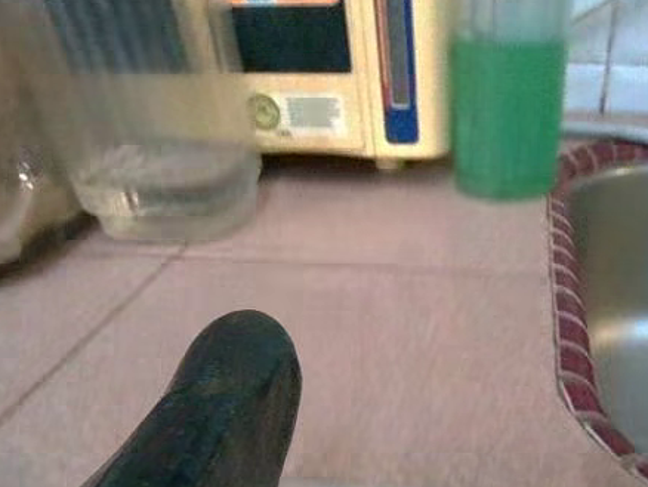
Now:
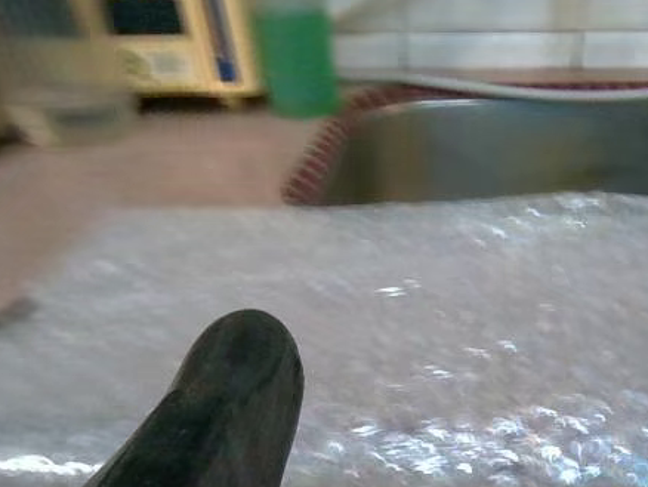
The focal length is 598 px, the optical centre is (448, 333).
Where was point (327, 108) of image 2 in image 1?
[543, 186]
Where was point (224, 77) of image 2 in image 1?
[390, 132]
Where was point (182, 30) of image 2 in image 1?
[340, 60]
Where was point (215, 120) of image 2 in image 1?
[366, 195]
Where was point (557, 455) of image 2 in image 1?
out of view
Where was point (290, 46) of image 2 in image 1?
[507, 92]
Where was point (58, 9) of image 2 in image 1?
[159, 30]
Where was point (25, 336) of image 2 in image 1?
out of view
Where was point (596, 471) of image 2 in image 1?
out of view
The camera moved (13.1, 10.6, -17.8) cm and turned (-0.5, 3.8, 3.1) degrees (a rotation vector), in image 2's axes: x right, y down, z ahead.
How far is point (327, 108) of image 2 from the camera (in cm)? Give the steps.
Same point in image 1: (543, 186)
Lens distortion: small
Corrected for the turn = (543, 186) rotated by (0.5, -3.8, -3.1) degrees = (495, 178)
Disparity in x = 495 − 327 = 168 px
Pixels from centre = 495 − 448 = 47 px
Depth = (focal length × move right − pixels from centre × move ahead) ÷ disparity = (598 × 13.1 − 47 × (-17.8)) ÷ 168 = (7833.8 − (-836.6)) ÷ 168 = 8670.4 ÷ 168 = 51.6 cm
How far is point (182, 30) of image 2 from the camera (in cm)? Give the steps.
Same point in image 1: (340, 60)
Lens distortion: small
Corrected for the turn = (340, 60) rotated by (0.5, -3.8, -3.1) degrees = (283, 57)
Disparity in x = 283 − 182 = 101 px
Pixels from centre = 283 − 448 = -165 px
Depth = (focal length × move right − pixels from centre × move ahead) ÷ disparity = (598 × 13.1 − (-165) × (-17.8)) ÷ 101 = (7833.8 − 2937) ÷ 101 = 4896.8 ÷ 101 = 48.5 cm
